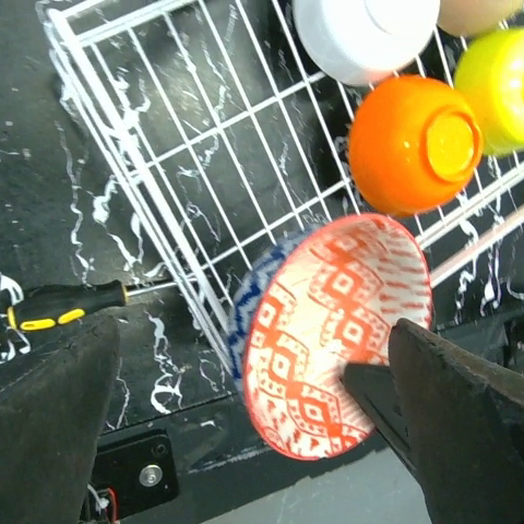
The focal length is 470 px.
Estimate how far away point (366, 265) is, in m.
0.252
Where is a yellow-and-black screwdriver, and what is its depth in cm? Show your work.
Location: (62, 307)
Endpoints: (8, 313), (160, 290)
Span in pixels = sqrt((160 - 8)^2 + (313 - 290)^2) = 154 px
Actual span ≈ 11.3 cm
Distance from the camera = focal length * actual span / span in pixels = 470 * 11.3 / 154 = 34.5 cm
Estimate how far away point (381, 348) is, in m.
0.259
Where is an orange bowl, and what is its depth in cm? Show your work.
Location: (411, 143)
Endpoints: (350, 162), (477, 122)
Span in pixels = sqrt((477 - 350)^2 + (162 - 122)^2) = 133 px
Actual span ≈ 10.0 cm
Distance from the camera = focal length * actual span / span in pixels = 470 * 10.0 / 133 = 35.3 cm
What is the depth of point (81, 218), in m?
0.358
